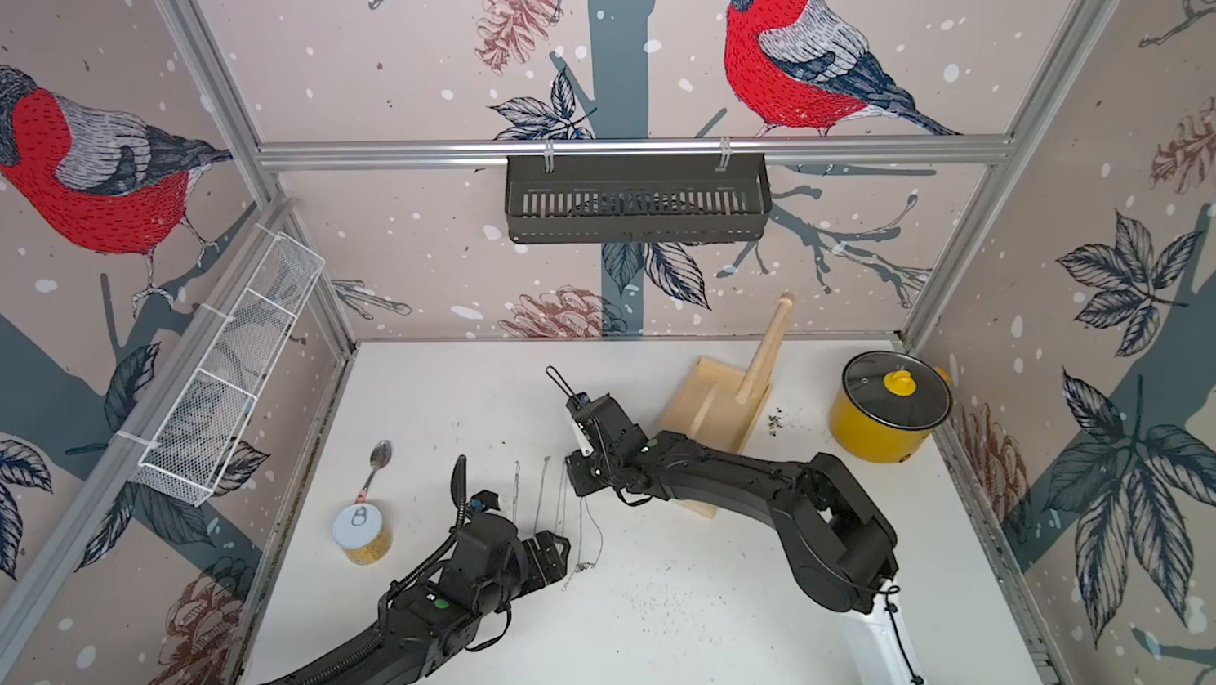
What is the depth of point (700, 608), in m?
0.880
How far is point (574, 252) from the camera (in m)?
1.127
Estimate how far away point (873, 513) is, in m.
0.581
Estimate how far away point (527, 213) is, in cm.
94.5
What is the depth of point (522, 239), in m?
0.928
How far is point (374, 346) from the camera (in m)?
1.249
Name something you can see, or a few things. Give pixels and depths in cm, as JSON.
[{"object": "metal spoon", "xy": [380, 454], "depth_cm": 103.6}, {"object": "yellow pot with black lid", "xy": [888, 403], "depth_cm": 97.1}, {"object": "black hanging wire basket", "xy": [602, 198], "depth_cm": 106.9}, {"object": "yellow can with white lid", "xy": [358, 530], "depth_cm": 90.7}]
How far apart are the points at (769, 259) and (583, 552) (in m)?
0.647
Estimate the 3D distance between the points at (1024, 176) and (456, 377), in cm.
105.0
